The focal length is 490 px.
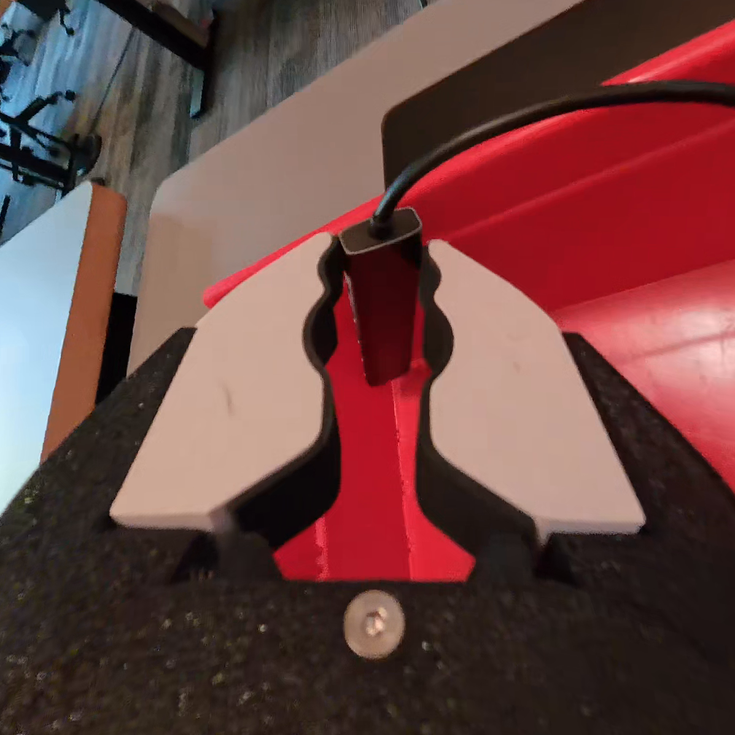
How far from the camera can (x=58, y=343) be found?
0.405 m

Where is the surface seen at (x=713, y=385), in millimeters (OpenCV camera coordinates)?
(117, 4, 167)

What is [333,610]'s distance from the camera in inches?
2.17

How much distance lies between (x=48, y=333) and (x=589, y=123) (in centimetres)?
44.8

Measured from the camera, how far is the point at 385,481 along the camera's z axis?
22.9cm

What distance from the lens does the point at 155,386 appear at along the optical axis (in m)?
0.083

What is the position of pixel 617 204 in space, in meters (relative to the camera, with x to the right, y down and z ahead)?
(0.074, -0.049, 0.139)

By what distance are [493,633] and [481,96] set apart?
26.1 centimetres

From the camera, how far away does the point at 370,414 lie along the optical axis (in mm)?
232

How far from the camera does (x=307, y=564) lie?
19.2 centimetres

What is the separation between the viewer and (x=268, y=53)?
1671 mm

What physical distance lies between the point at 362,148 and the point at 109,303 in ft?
0.891

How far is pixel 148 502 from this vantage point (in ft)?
0.225

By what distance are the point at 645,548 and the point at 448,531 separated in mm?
27

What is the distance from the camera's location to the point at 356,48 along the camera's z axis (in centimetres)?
137.3

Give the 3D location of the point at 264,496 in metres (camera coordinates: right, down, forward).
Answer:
(-0.014, 0.016, 0.070)

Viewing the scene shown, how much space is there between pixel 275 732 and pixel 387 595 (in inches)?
0.57

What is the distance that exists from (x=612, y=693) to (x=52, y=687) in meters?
0.050
